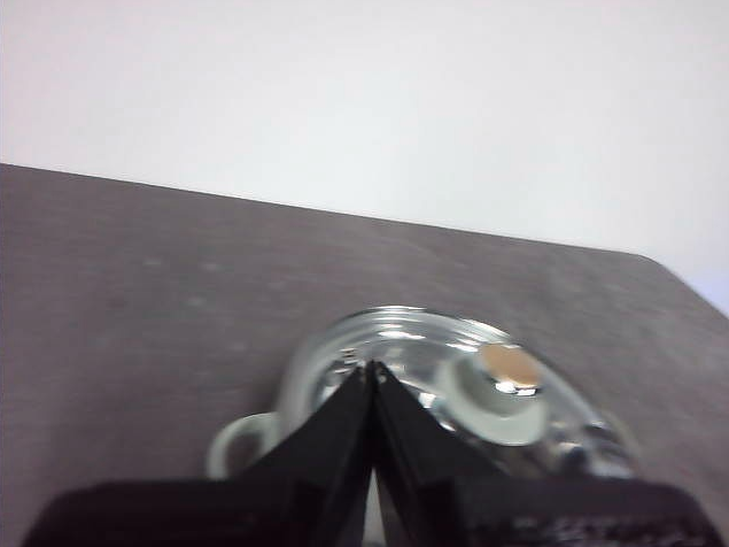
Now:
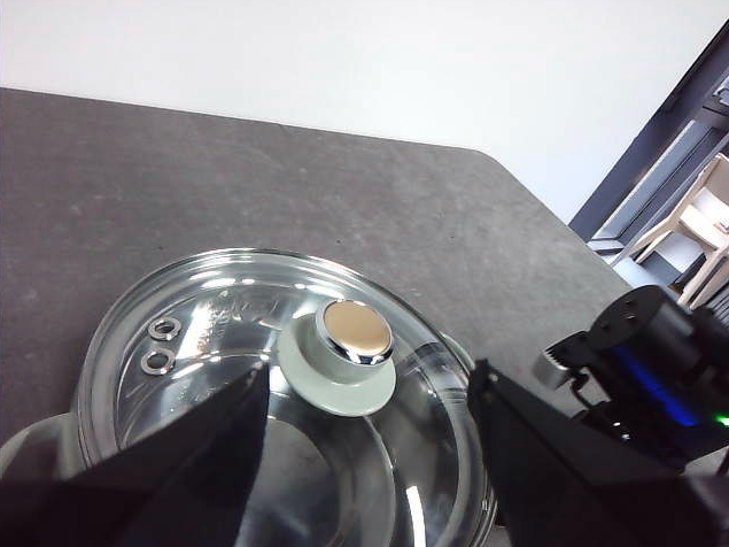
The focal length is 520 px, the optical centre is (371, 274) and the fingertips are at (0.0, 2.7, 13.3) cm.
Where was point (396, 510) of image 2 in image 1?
out of view
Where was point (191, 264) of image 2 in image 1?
[370, 315]
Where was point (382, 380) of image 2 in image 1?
[531, 418]
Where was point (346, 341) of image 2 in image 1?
[497, 375]
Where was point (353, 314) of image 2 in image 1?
[507, 356]
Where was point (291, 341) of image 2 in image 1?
[452, 379]
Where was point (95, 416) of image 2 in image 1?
[295, 415]
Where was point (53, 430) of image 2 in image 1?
[259, 426]
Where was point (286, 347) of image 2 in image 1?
[448, 383]
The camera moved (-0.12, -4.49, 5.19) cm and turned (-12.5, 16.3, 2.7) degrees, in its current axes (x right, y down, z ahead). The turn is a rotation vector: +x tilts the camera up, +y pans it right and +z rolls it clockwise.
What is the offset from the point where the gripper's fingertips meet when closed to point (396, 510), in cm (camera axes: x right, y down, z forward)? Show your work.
Match in image 1: out of view, so can't triangulate
Estimated depth ≈ 36.3 cm
Right of the camera = (x - centre x) · depth / focal length = (396 - 371) · 36.3 / 520 = 1.7 cm
Down from the camera = (y - centre y) · depth / focal length = (510 - 274) · 36.3 / 520 = 16.5 cm
Offset = (right, down, depth) - fingertips = (1.7, 16.5, 36.3) - (0.0, 2.7, 13.3) = (1.7, 13.8, 23.0) cm
Would the fingertips close on that exact spot? no
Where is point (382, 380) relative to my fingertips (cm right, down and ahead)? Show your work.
Match in image 1: (531, 418)
Lens distortion: small
With the camera's turn undone = (531, 418) rotated by (12.5, -16.3, -2.7) degrees = (379, 293)
Shift in y = 293 - 380 = -87 px
Pixels from centre = 293 - 274 = 19 px
Depth = (focal length · move down - pixels from centre · move ahead) / shift = (520 · (-4.49) - 19 · 5.19) / (-87) = (-2334.8 - 98.61) / (-87) = -2433.41 / (-87) = 28.0 cm
Right of the camera = (x - centre x) · depth / focal length = (382 - 371) · 28.0 / 520 = 0.6 cm
Down from the camera = (y - centre y) · depth / focal length = (380 - 274) · 28.0 / 520 = 5.7 cm
Offset = (right, down, depth) - fingertips = (0.6, 5.7, 28.0) - (0.0, 2.7, 13.3) = (0.6, 3.0, 14.7) cm
Would the fingertips close on that exact spot? no
